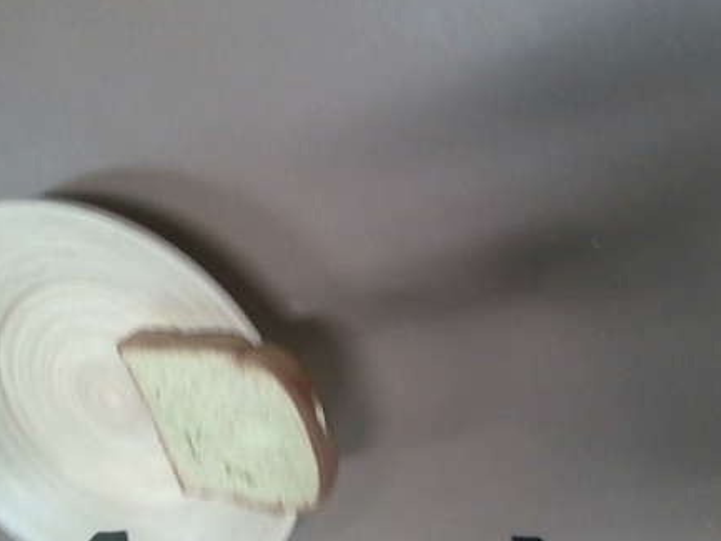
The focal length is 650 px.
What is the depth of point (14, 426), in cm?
47.6
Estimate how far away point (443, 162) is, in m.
0.331
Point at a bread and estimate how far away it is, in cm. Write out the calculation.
Pixel: (233, 405)
Endpoints: (200, 334), (282, 511)
Size in pixels = √((282 - 200)² + (511 - 334)²) = 195 px
Real size ≈ 11.7 cm
Depth = focal length × real size / size in pixels = 650 × 11.7 / 195 = 39.0 cm
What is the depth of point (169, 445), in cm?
42.7
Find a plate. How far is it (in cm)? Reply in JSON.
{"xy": [22, 293], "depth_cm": 42.1}
